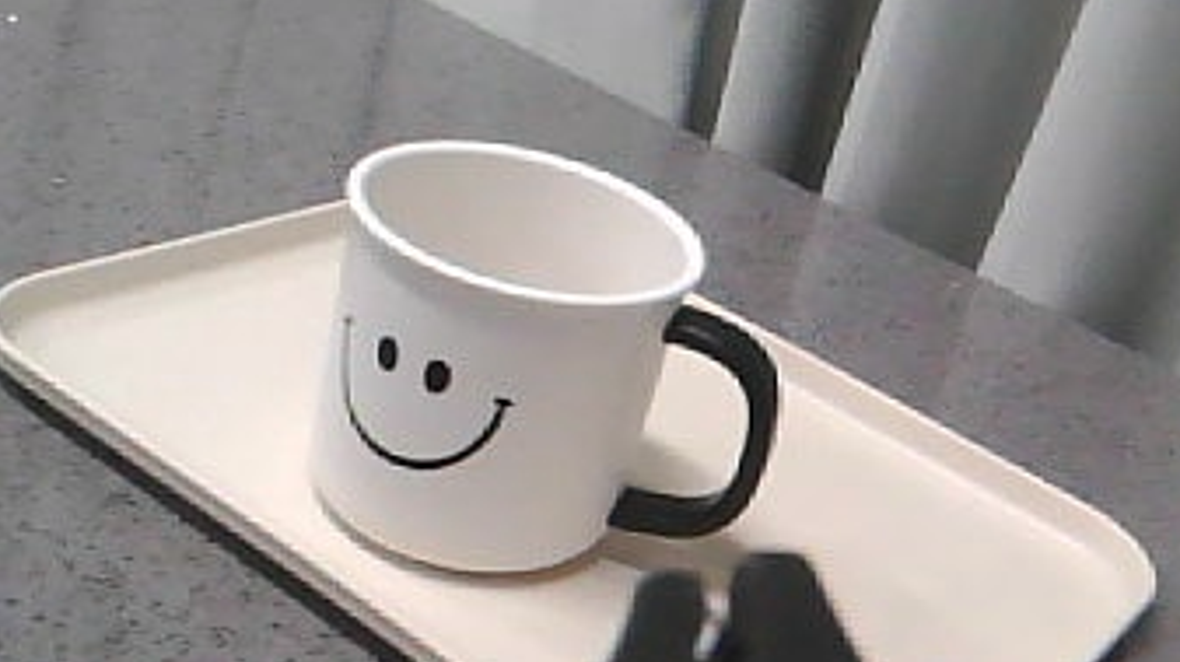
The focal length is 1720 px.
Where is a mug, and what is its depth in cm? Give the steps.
Pixel: (530, 366)
Endpoints: (330, 337), (775, 395)
Size in pixels = sqrt((775 - 330)^2 + (395 - 337)^2) = 449 px
True size: about 11.4 cm
Depth = focal length * true size / size in pixels = 1720 * 11.4 / 449 = 43.7 cm
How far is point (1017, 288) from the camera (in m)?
0.743
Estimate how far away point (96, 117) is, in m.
0.665
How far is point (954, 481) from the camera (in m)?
0.560
